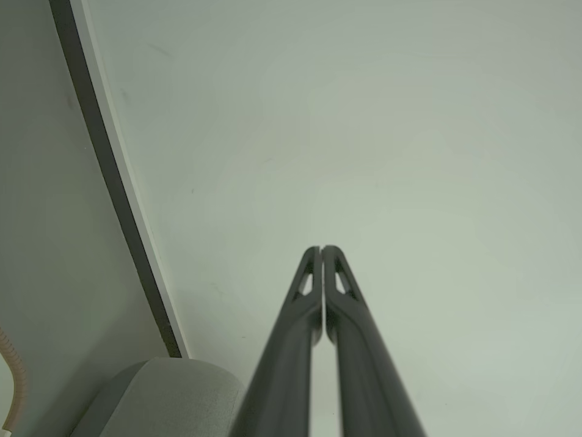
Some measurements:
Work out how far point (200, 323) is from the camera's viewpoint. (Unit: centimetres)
88.4 centimetres, roughly.
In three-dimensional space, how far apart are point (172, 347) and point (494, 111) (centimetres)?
roughly 103.9 centimetres
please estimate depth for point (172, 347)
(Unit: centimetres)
Roughly 92.3 centimetres from the viewpoint.
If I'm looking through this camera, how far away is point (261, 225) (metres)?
Around 0.715 metres.
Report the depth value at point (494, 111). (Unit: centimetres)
I'd say 54.3 centimetres.
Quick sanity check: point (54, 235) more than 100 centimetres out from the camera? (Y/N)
N
